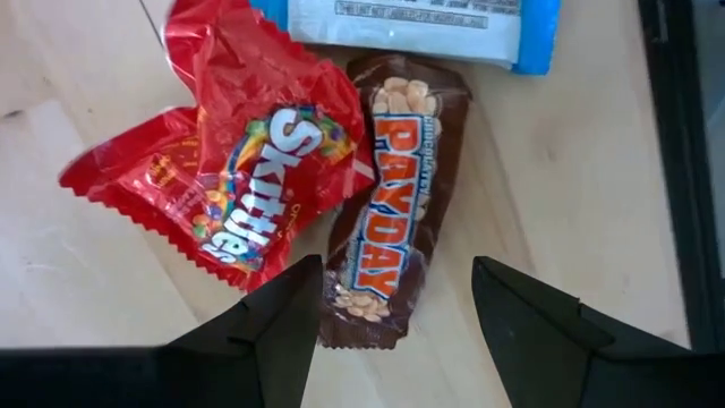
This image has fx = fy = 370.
Please estimate the fingertips' distance from the red pack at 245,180. Answer: I'd put it at 2.0 in.
distance left right from fingers to the brown bar? Answer: Just about 0.2 in to the left.
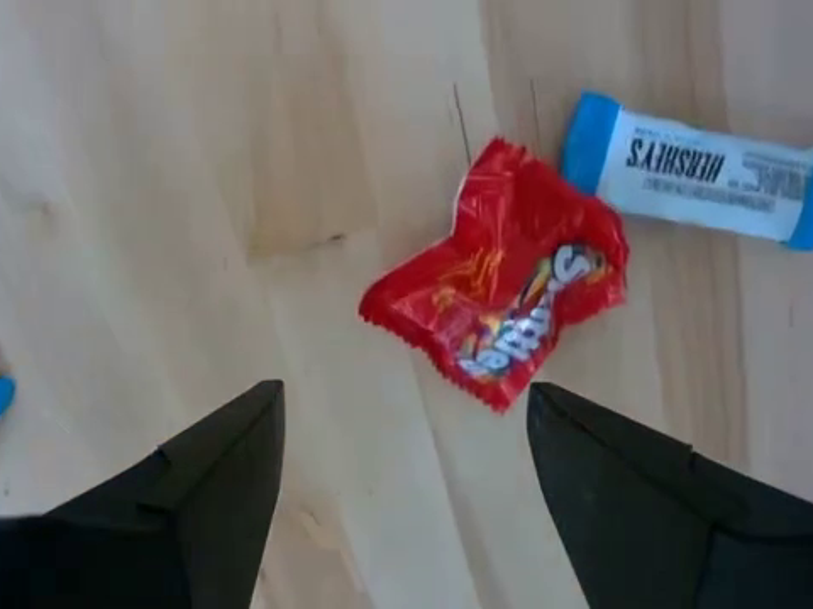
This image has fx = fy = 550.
Please estimate the fingertips' distance from the red candy. Answer: I'd put it at 2.7 in.
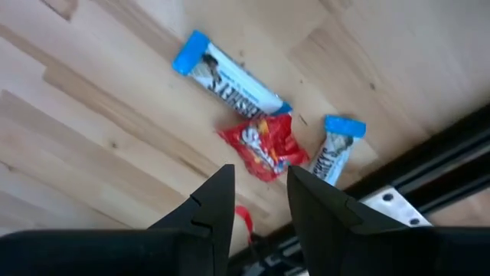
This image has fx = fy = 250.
Please estimate the fingertips' distance from the red candy at 264,146. Answer: I'd put it at 3.7 in.
